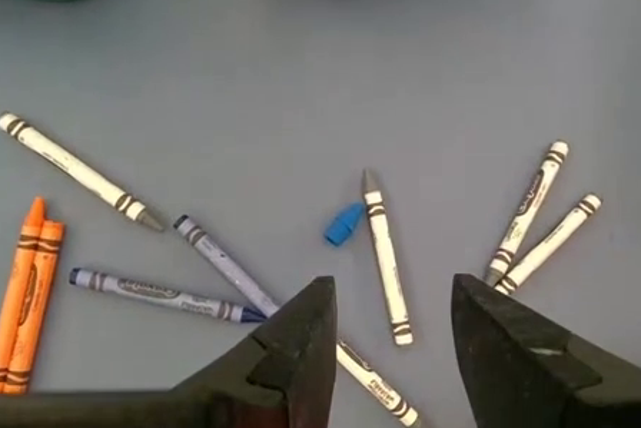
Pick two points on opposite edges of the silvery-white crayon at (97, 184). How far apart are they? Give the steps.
Actual size: about 9.1 cm
Edges: (0, 116), (162, 229)
Apparent size = sqrt((162 - 0)^2 + (229 - 116)^2) = 198 px
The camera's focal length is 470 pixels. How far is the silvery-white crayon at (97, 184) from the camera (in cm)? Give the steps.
Depth = focal length * actual size / apparent size = 470 * 9.1 / 198 = 21.6 cm
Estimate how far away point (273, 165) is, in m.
0.236
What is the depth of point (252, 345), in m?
0.071
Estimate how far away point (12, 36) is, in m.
0.226
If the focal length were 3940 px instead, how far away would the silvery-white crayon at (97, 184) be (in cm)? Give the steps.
Depth = focal length * actual size / apparent size = 3940 * 9.1 / 198 = 181.1 cm
